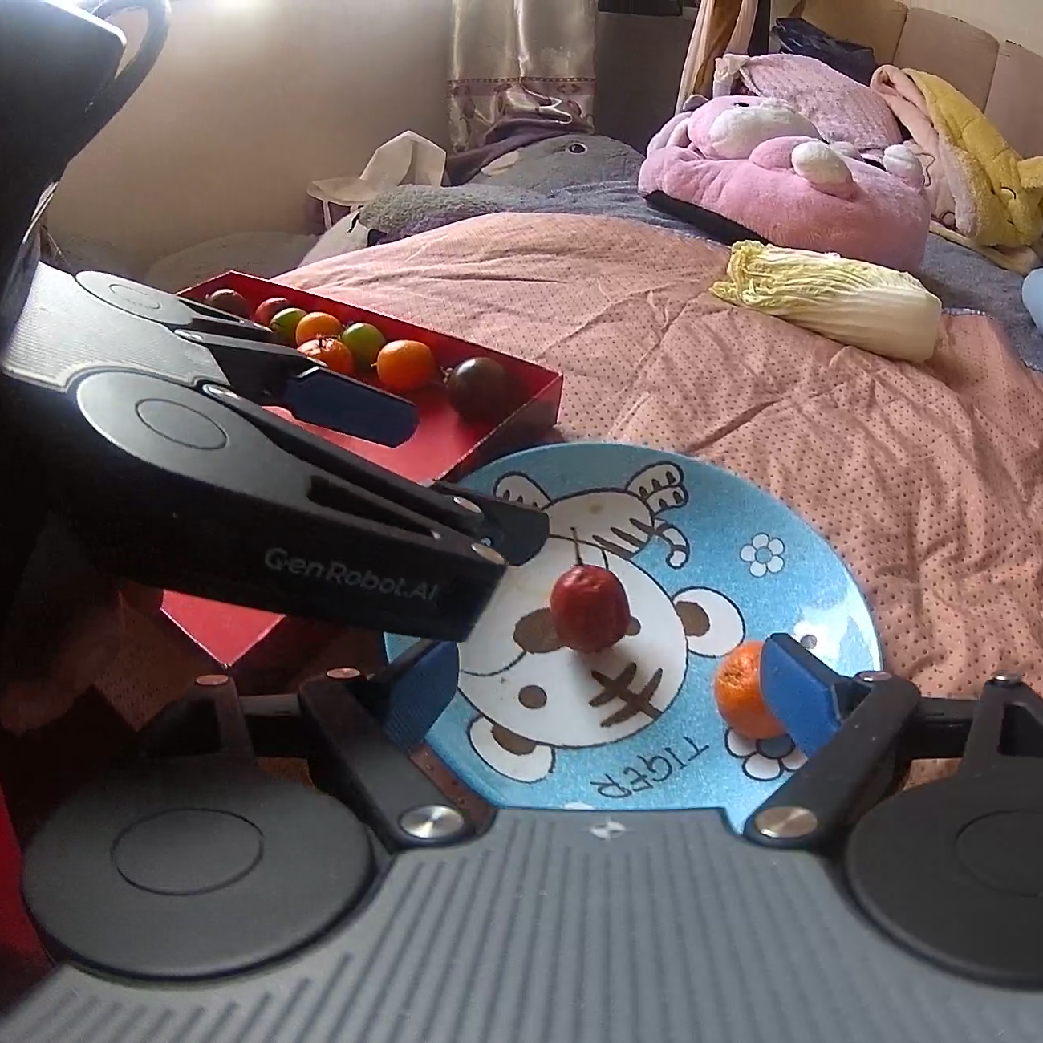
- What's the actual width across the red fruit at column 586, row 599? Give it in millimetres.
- 31 millimetres.
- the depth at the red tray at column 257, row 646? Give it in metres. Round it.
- 0.17 metres.
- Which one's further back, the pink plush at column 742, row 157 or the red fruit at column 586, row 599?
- The pink plush.
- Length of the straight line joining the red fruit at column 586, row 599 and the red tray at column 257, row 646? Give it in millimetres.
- 123 millimetres.
